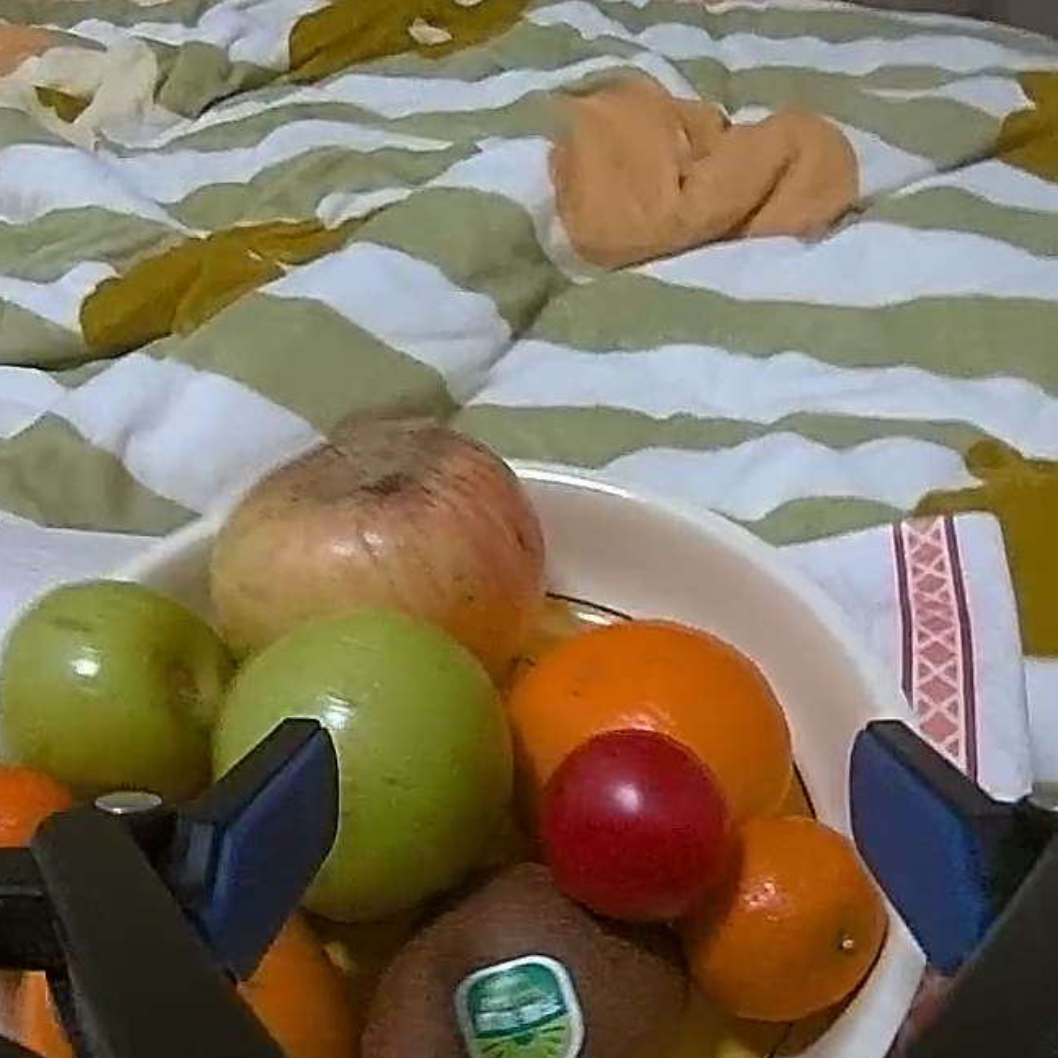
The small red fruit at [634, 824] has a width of 31 mm.
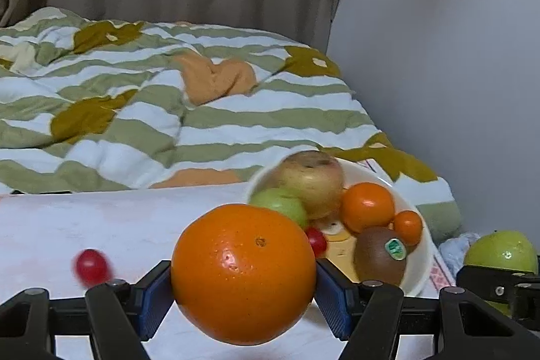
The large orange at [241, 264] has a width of 53 mm.
